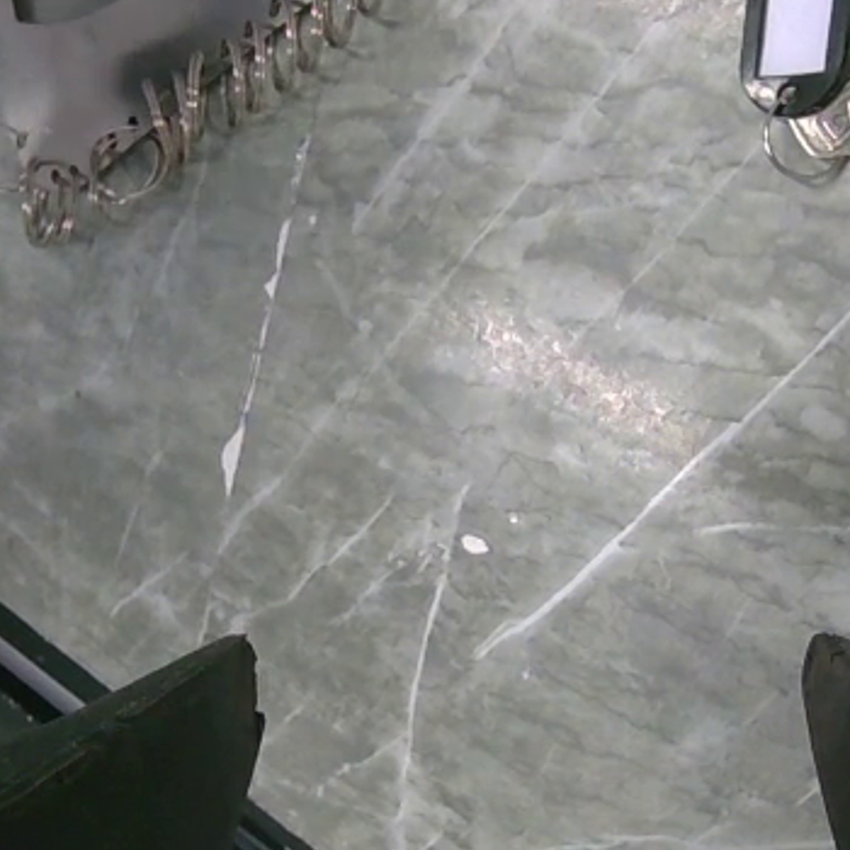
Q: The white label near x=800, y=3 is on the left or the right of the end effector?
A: right
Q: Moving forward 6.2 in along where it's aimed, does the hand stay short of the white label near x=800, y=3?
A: no
